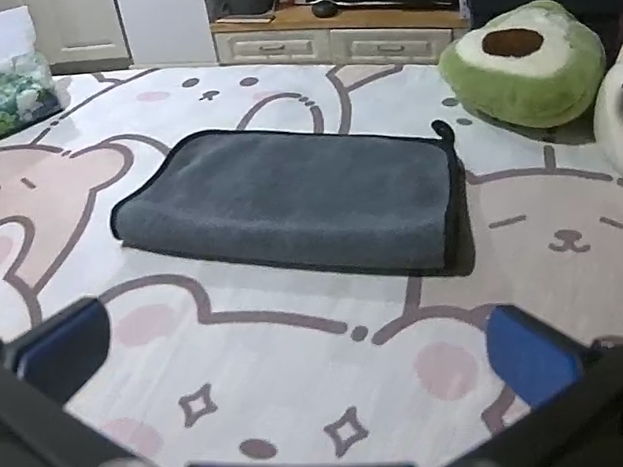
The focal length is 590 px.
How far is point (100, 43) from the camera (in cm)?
263.5
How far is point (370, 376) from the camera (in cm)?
37.9
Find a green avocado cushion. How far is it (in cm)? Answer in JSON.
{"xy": [534, 69], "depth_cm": 53.8}
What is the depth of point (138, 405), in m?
0.378
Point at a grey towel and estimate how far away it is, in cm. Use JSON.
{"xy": [363, 204], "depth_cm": 50.7}
